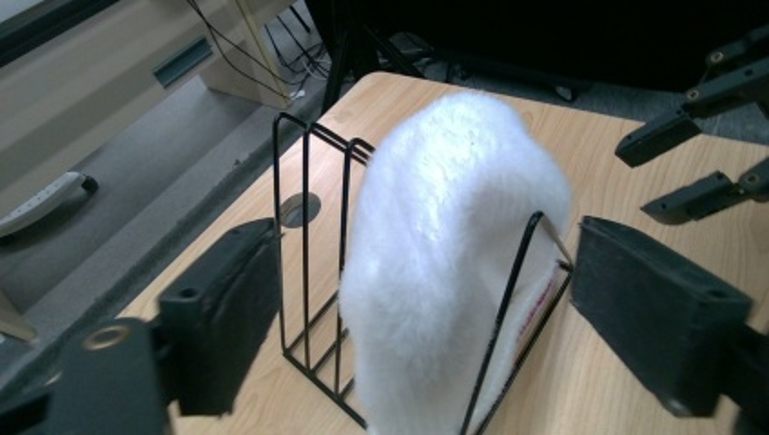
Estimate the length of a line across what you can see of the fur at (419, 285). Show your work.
True span ≈ 13.2 cm
Edges: (361, 399), (510, 109)
Apparent span = sqrt((510 - 361)^2 + (399 - 109)^2) = 326 px
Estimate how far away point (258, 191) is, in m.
0.46
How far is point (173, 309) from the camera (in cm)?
6.4
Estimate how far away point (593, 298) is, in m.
0.09
